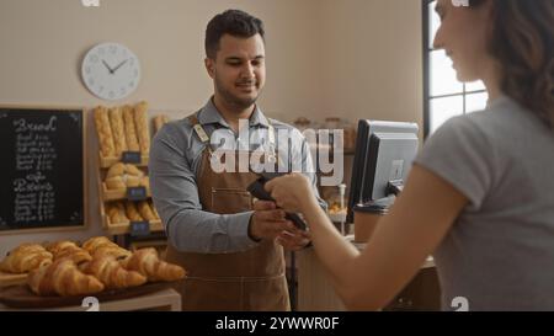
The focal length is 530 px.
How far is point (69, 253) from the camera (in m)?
1.542
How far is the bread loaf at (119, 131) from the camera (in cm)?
385.7
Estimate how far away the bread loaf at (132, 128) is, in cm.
389.1
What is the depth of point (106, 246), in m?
1.595
